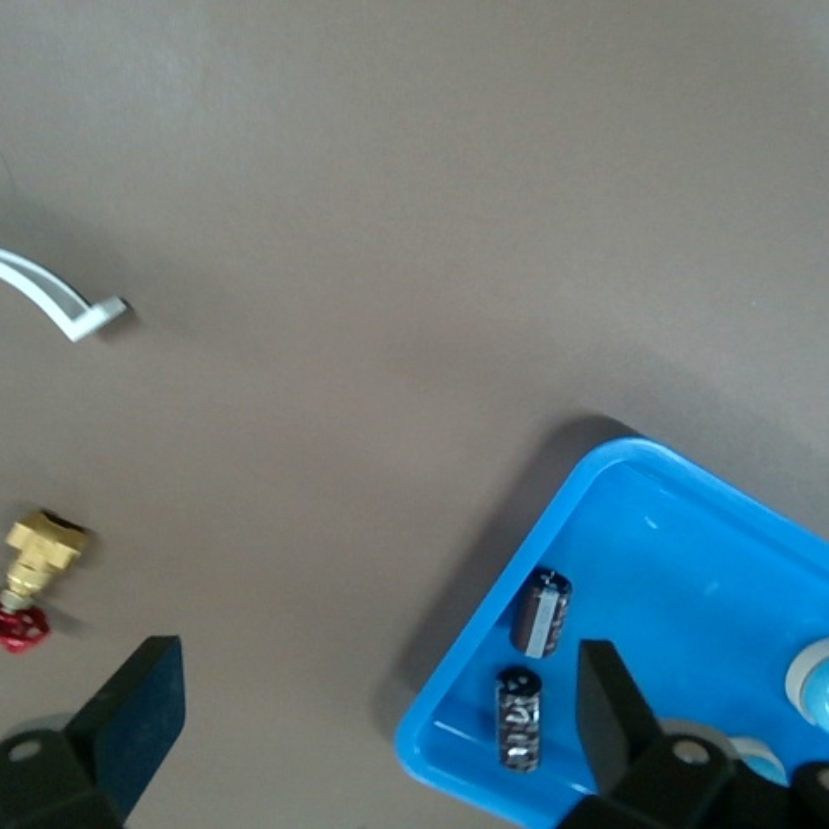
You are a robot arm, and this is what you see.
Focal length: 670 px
Should I advise someone starting from the white C-shaped clip to search to the right in the image for the black capacitor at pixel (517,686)? Return JSON.
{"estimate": "yes"}
If air were blown at the white C-shaped clip from the photo's middle outward, which way would the white C-shaped clip be pushed, right or left? Return JSON.
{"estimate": "left"}
If this photo were flipped vertically, would the black capacitor appear on the left or right side of the gripper? Return JSON.
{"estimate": "right"}
